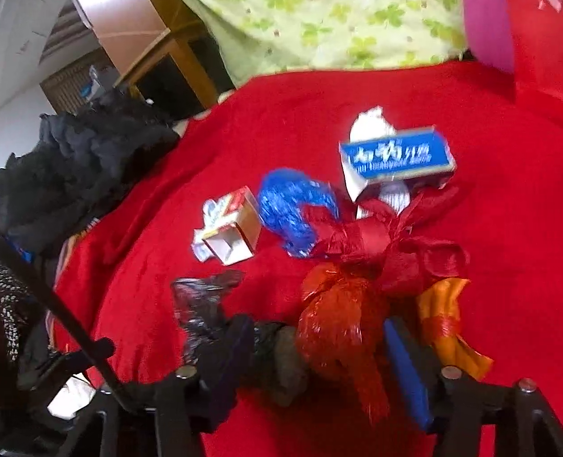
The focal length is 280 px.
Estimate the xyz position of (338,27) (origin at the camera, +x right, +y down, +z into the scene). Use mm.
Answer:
(157, -654, 697)

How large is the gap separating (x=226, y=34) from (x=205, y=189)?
2.661ft

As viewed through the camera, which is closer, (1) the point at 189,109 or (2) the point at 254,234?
(2) the point at 254,234

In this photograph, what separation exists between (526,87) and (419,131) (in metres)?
0.236

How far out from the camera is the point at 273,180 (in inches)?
9.24

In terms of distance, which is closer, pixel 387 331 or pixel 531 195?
pixel 387 331

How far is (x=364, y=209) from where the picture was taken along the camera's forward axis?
192 millimetres

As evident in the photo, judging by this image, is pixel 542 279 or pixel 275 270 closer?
pixel 542 279

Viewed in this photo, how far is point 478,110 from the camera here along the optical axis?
0.285m

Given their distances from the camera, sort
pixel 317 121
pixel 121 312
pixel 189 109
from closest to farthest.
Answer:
1. pixel 121 312
2. pixel 317 121
3. pixel 189 109

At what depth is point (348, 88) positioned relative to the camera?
0.550m

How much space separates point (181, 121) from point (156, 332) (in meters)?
1.001

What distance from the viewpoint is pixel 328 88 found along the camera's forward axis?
0.583m

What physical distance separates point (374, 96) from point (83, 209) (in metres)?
0.716

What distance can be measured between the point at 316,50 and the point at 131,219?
701mm

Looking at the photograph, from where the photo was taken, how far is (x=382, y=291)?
0.440ft

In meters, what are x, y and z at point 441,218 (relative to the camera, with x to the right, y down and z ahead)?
(0.138, -0.010, 0.209)

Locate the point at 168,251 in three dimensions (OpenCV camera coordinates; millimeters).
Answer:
(-179, 34, 408)

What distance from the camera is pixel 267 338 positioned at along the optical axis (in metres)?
0.169

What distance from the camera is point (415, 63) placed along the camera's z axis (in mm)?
608

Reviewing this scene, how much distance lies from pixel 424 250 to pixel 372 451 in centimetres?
13.0

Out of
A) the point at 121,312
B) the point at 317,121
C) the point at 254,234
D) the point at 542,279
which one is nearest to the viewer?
the point at 542,279

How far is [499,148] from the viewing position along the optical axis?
0.225 m
